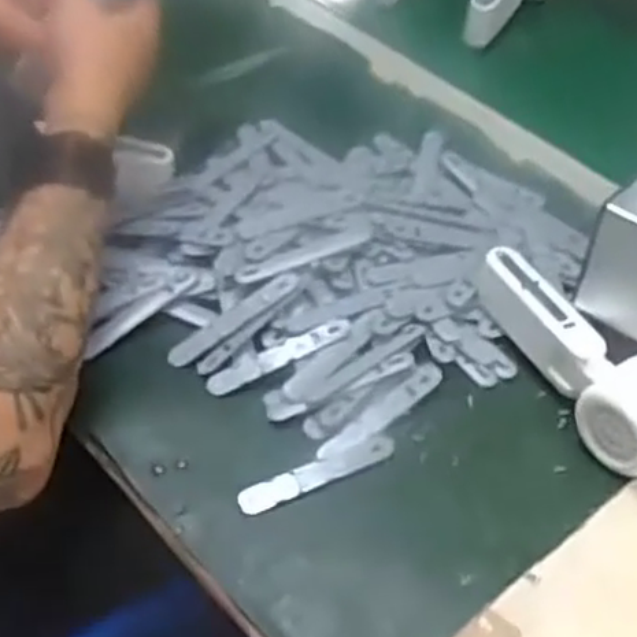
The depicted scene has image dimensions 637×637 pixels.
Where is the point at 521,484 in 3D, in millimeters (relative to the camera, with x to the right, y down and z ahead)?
(115, 94, 518)

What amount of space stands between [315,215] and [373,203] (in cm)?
4.5

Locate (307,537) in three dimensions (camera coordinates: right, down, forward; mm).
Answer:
(-6, 118, 492)

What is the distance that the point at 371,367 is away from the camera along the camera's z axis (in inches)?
21.92

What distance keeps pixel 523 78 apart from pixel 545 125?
0.06 m

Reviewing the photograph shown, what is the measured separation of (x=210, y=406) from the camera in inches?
21.73

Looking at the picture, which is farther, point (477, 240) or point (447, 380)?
point (477, 240)

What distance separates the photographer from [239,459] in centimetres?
52.8

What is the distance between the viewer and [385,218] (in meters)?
0.63

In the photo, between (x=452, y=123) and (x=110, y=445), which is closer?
(x=110, y=445)

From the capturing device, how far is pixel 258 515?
1.635 ft

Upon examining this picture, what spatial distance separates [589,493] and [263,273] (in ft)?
0.79

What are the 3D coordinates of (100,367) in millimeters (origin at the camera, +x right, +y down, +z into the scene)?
(-131, 30, 561)

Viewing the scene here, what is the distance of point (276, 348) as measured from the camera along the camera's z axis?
0.57m

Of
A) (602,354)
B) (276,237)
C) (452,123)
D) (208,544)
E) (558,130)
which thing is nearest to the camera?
(208,544)

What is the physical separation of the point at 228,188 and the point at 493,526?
1.030ft

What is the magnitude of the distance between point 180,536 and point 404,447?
0.14m

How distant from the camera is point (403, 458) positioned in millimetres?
526

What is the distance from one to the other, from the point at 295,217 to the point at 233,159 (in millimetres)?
98

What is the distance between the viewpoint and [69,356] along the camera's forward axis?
1.681ft

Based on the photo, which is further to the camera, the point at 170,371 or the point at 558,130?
the point at 558,130

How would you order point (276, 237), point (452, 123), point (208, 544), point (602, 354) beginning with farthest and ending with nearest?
point (452, 123) > point (276, 237) > point (602, 354) > point (208, 544)

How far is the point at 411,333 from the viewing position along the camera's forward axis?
57.7 cm
